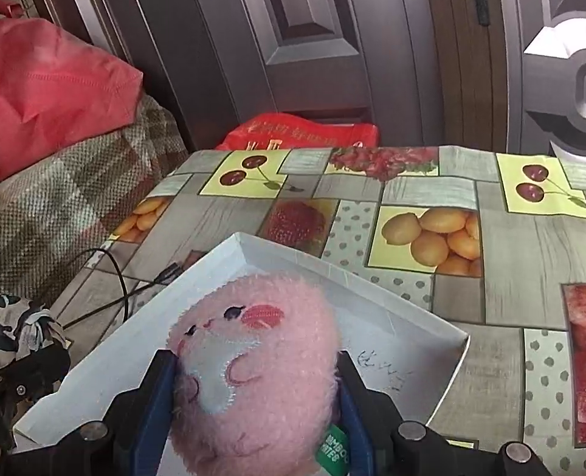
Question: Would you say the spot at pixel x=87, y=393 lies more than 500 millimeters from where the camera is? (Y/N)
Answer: N.

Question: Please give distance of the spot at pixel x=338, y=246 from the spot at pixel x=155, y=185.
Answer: The distance from the spot at pixel x=338, y=246 to the spot at pixel x=155, y=185 is 397 millimeters.

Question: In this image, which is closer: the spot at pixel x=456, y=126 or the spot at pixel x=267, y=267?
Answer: Of the spot at pixel x=456, y=126 and the spot at pixel x=267, y=267, the camera is closer to the spot at pixel x=267, y=267.

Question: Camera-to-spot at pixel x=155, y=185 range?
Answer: The spot at pixel x=155, y=185 has a depth from the camera of 643 millimeters.

